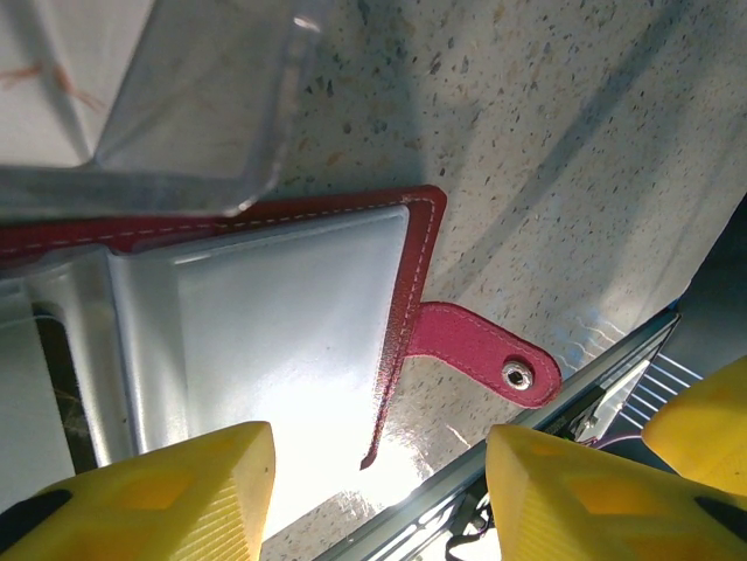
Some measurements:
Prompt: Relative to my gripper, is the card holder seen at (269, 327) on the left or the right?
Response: For the card holder seen at (269, 327), it's left.

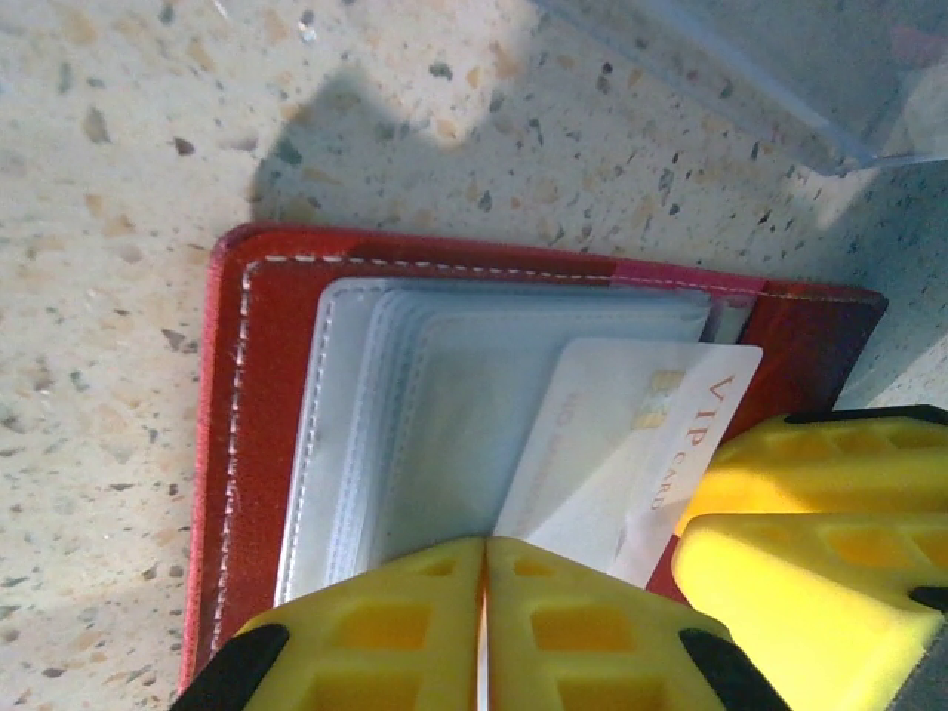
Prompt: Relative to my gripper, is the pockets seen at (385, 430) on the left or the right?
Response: For the pockets seen at (385, 430), it's left.

